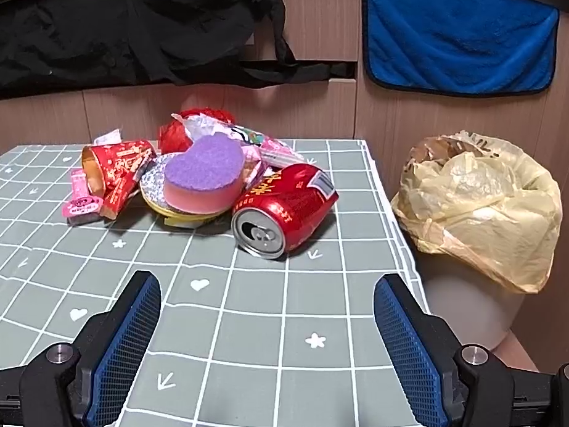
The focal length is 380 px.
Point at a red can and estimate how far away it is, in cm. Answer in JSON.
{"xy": [286, 207], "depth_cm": 32.1}
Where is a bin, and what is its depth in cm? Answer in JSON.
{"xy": [480, 216], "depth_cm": 38.5}
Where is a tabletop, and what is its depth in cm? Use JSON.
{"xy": [252, 352], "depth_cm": 24.5}
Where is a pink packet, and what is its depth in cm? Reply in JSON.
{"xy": [79, 200], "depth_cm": 40.4}
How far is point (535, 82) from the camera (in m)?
0.513
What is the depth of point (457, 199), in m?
0.402
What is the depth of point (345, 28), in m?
0.512
